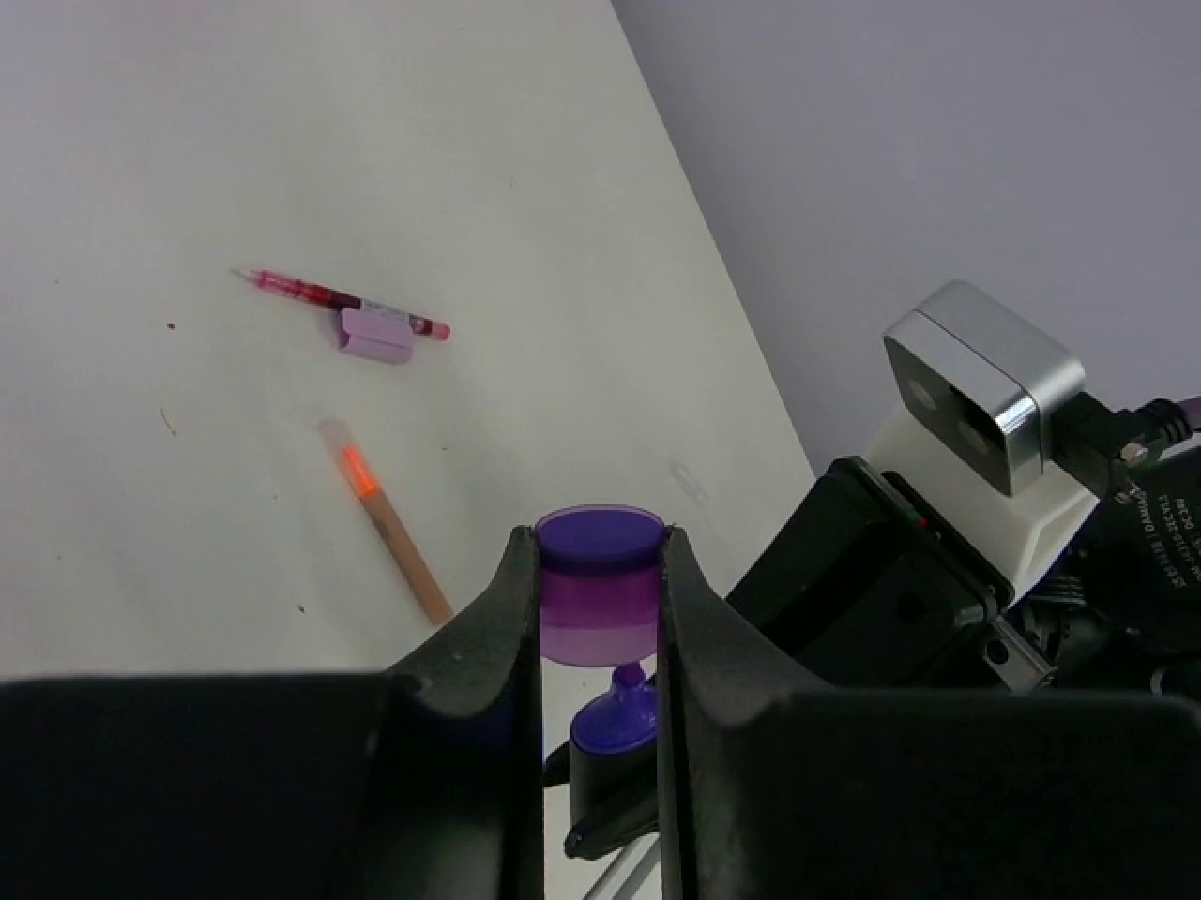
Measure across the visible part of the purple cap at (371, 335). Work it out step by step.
Actual span ≈ 3.9 cm
Edges: (337, 328), (411, 344)
Span in pixels = √((411 − 337)² + (344 − 328)²) = 76 px
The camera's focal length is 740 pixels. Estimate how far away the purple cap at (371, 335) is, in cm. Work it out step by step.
Depth = focal length × actual span ÷ span in pixels = 740 × 3.9 ÷ 76 = 38.0 cm
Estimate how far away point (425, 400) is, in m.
0.41
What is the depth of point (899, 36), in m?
0.67
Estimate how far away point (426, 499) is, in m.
0.40
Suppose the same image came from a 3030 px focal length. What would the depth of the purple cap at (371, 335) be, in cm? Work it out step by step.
Depth = focal length × actual span ÷ span in pixels = 3030 × 3.9 ÷ 76 = 155.5 cm
